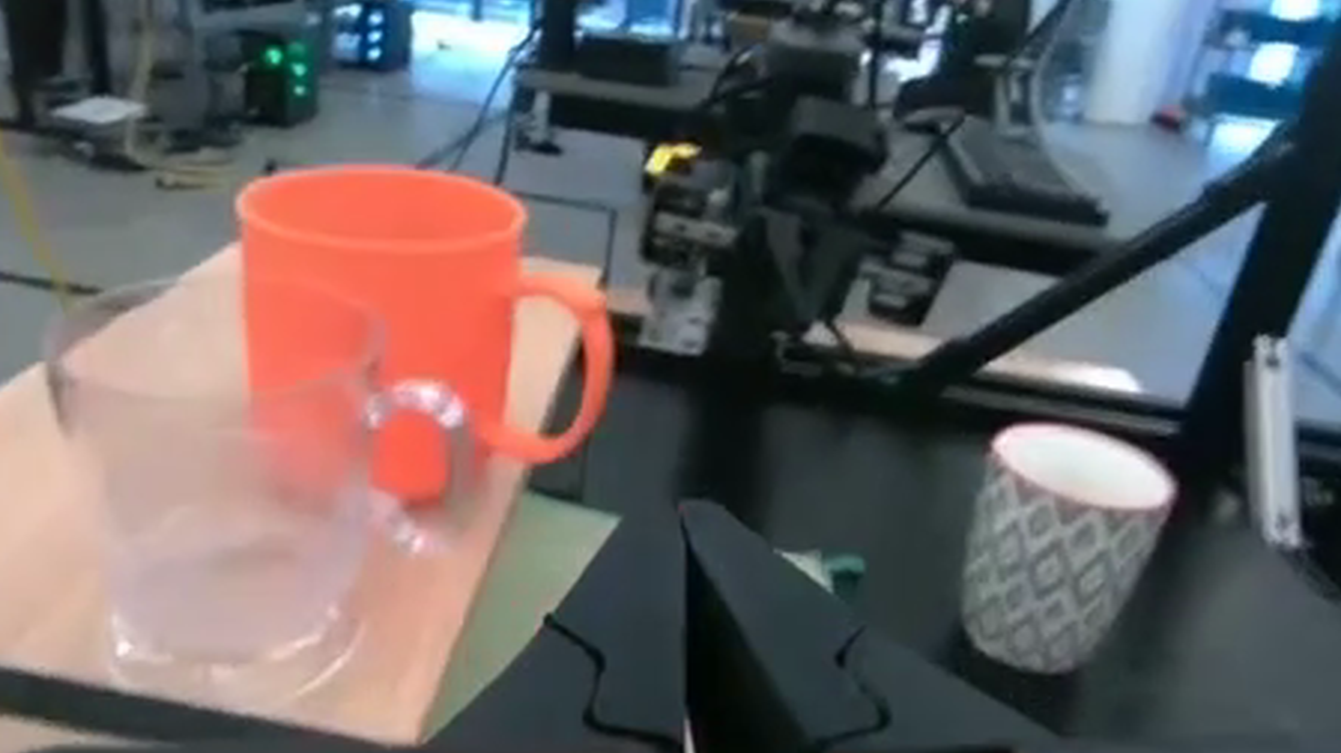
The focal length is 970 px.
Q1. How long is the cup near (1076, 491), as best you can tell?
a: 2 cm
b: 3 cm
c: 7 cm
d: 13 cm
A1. d

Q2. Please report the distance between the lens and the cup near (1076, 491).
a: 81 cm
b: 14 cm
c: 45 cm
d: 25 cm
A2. c

